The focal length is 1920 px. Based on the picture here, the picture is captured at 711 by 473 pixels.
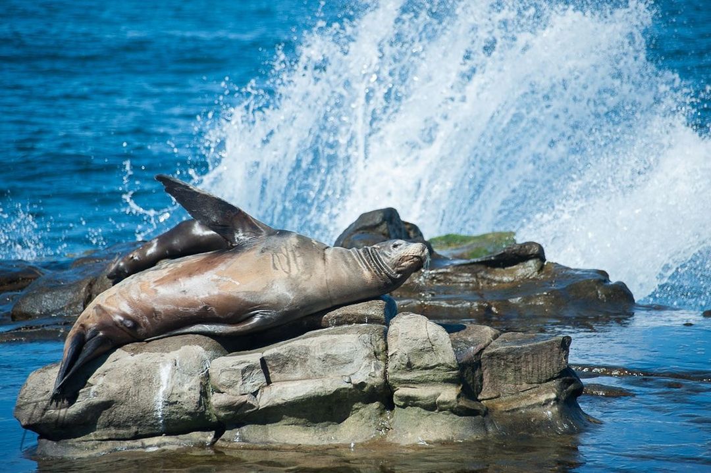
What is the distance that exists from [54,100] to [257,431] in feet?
117

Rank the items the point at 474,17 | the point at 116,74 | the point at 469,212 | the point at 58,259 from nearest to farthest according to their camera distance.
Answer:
the point at 58,259
the point at 469,212
the point at 474,17
the point at 116,74

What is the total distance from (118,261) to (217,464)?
3.16 m

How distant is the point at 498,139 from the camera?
32219mm

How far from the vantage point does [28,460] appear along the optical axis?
35.9ft

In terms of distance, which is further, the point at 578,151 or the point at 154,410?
the point at 578,151

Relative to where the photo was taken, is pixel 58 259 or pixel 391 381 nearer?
pixel 391 381

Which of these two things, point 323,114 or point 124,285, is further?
point 323,114

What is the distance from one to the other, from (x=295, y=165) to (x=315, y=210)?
2.90 metres

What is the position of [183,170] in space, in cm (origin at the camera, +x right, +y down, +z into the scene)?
(-345, -132, 3853)

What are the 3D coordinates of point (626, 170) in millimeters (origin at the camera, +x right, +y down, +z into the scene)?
(3990, -970, 28344)

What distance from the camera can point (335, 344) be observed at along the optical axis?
10.9m

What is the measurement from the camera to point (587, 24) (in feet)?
116

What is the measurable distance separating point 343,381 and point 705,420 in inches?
85.1

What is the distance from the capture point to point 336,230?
29078 millimetres

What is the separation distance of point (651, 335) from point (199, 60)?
39.4 meters

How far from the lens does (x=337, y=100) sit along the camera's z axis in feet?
116

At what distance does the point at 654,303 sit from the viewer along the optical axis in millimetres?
19047

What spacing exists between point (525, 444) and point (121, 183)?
27.0 m

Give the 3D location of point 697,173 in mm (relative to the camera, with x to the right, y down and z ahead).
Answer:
(4767, -881, 26828)

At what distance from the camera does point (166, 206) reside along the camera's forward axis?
1378 inches

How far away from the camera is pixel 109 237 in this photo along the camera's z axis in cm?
3108

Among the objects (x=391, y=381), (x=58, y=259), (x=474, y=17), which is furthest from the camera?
(x=474, y=17)
